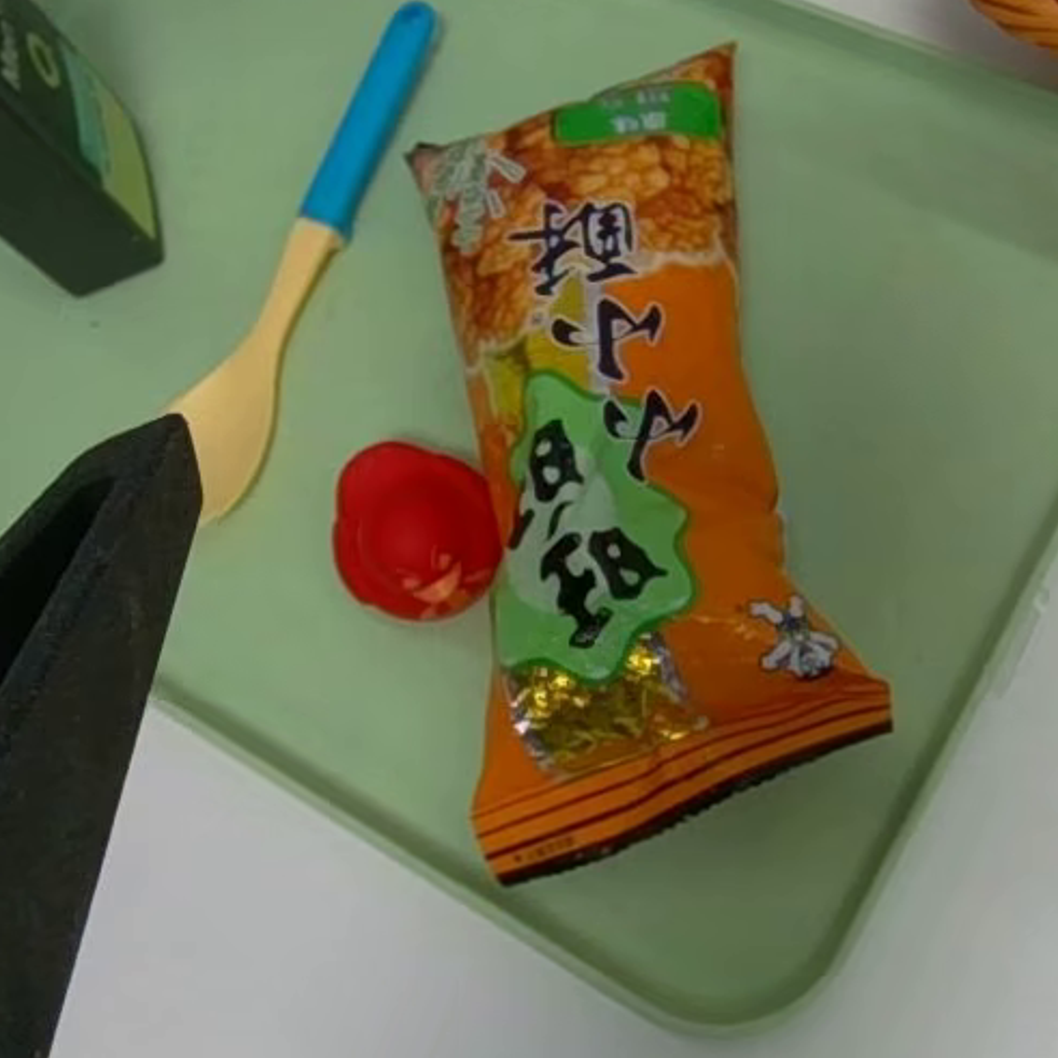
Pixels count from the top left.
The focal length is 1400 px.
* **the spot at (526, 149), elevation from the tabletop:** 4.9 cm.
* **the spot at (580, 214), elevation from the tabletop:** 5.5 cm.
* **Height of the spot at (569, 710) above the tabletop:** 4.4 cm.
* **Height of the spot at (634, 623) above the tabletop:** 5.9 cm.
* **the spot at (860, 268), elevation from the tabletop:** 0.0 cm.
